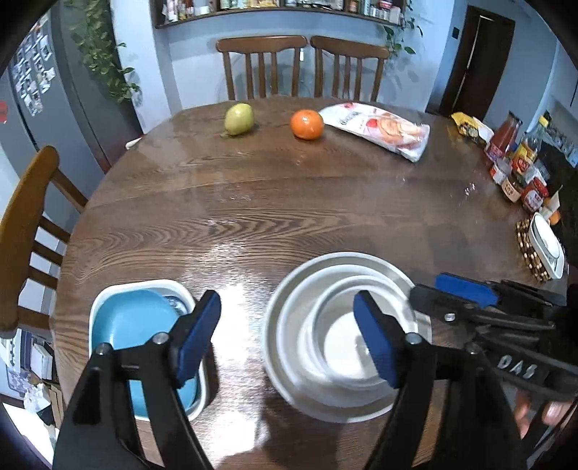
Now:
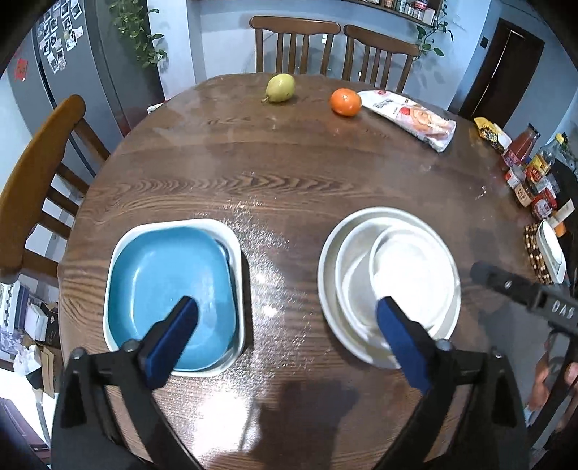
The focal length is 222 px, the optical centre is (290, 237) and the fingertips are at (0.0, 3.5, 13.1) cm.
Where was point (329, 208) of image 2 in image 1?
[290, 250]
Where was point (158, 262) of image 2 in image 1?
[128, 322]
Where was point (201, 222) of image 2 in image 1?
[160, 283]
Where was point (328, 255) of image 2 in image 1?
[274, 315]
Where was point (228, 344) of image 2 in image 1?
[193, 400]
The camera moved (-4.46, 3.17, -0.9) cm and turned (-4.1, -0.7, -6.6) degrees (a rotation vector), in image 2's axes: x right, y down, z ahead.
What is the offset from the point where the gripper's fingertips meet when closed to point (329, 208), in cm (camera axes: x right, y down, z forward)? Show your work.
Match in image 1: (290, 250)
Lens distortion: small
Corrected for the turn = (290, 250) rotated by (4.1, 0.7, 6.6) degrees = (292, 234)
Parallax in x = 292 − 329 = -37 px
Pixels from centre = 292 − 290 = 2 px
Depth = (focal length × move right − pixels from centre × move ahead) ÷ parallax = (222 × (-4.46) − 2 × (-0.9)) ÷ (-37) = (-990.12 − (-1.8)) ÷ (-37) = -988.32 ÷ (-37) = 26.7 cm
Right of the camera ≈ 4.8 cm
Down from the camera ≈ -3.6 cm
Offset = (right, down, depth) − fingertips = (4.8, -3.6, 26.7) − (0.0, 3.5, 13.1) = (4.8, -7.1, 13.6) cm
Is that point where the fingertips would close? no
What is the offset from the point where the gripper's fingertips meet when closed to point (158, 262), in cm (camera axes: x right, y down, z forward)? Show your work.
Match in image 1: (128, 322)
Lens distortion: too large to triangulate
Estimated depth ≈ 19.7 cm
Right of the camera ≈ -13.5 cm
Down from the camera ≈ 2.6 cm
Offset = (right, down, depth) − fingertips = (-13.5, 2.6, 19.7) − (0.0, 3.5, 13.1) = (-13.5, -0.9, 6.6) cm
Is that point where the fingertips would close? no
